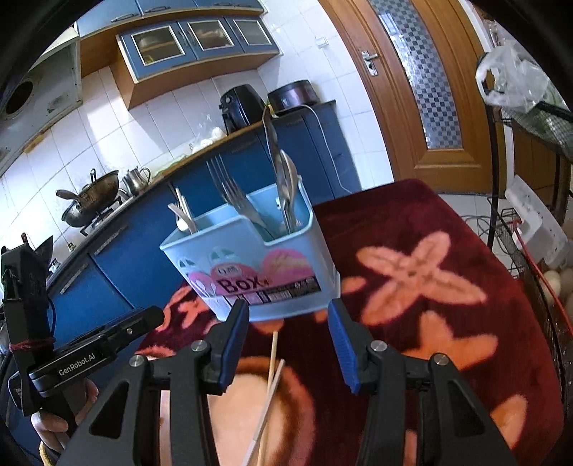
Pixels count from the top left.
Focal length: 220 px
The camera is separated from the maroon flowered cloth at pixel (430,287) by 7.9 in.
The camera is separated from the spot at pixel (129,186) by 34.1 in.
The camera is separated from the spot at pixel (229,118) by 41.8 in.
The camera is separated from the spot at pixel (430,398) by 2.0 in.
The camera is separated from the spot at pixel (472,262) by 7.5 in.
The camera is separated from the spot at pixel (292,213) by 9.0 in.
Between the spot at pixel (152,200) and the spot at pixel (414,270), the more distant from the lens is the spot at pixel (152,200).
The distance separating the spot at pixel (430,398) and the maroon flowered cloth at pixel (430,287) is roughly 7.2 in.
